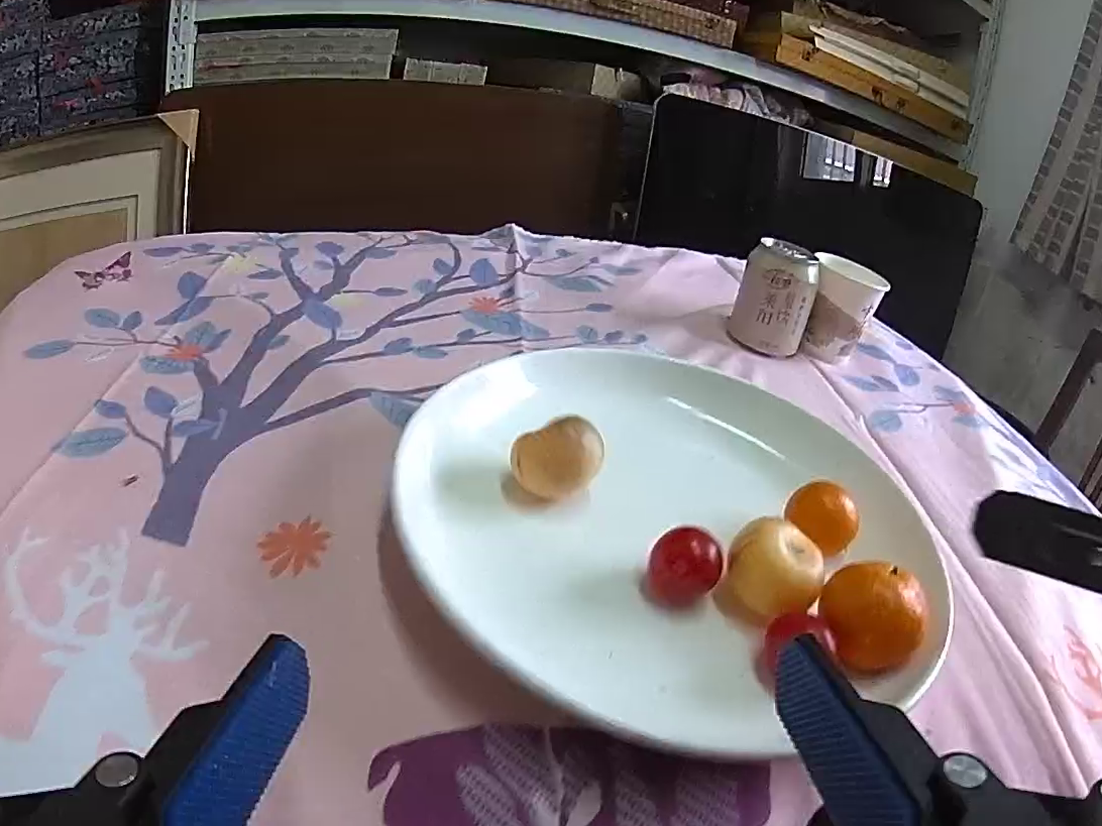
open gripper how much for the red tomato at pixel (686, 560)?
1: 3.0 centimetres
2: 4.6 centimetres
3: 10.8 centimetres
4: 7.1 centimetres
1
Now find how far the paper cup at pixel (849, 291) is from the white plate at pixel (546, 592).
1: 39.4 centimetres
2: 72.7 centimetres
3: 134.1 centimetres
1
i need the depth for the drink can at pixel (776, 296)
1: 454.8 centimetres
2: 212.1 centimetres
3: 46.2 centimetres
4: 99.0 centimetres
3
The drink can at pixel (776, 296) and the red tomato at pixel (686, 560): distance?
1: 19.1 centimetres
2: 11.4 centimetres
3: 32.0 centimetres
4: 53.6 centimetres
3
